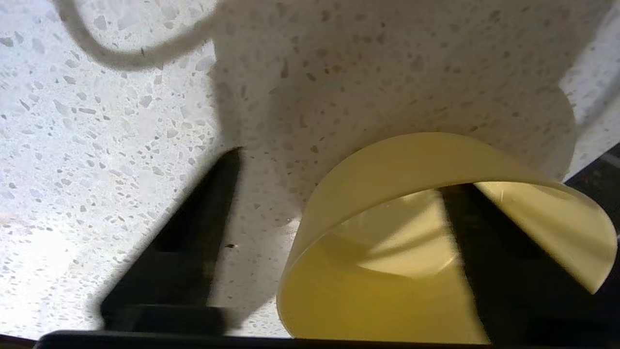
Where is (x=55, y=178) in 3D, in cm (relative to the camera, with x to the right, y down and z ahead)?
(-12.5, -0.1, 15.3)

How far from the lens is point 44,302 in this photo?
0.675 ft

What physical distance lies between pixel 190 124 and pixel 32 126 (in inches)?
2.67

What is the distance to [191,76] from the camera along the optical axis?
0.12 meters

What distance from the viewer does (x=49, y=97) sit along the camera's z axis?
0.13 meters

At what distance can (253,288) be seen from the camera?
20.8 centimetres

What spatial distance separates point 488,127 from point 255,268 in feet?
0.49

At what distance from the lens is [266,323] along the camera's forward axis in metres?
0.23

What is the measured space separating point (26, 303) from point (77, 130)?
148 millimetres

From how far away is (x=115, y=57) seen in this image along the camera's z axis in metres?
0.12

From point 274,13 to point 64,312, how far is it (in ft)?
0.79

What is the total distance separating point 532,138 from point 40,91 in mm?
216

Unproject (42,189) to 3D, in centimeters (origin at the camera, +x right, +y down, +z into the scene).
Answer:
(-13.5, 0.5, 15.7)

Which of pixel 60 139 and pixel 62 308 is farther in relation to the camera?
pixel 62 308

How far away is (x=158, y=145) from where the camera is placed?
143 millimetres

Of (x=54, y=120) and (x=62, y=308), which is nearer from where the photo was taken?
(x=54, y=120)

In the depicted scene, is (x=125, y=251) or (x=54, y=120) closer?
(x=54, y=120)

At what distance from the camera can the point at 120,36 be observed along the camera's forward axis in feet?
0.39

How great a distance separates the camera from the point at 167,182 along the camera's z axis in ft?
0.51

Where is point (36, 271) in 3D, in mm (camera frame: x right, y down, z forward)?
(-167, 56, 190)

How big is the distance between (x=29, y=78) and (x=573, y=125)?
234 mm
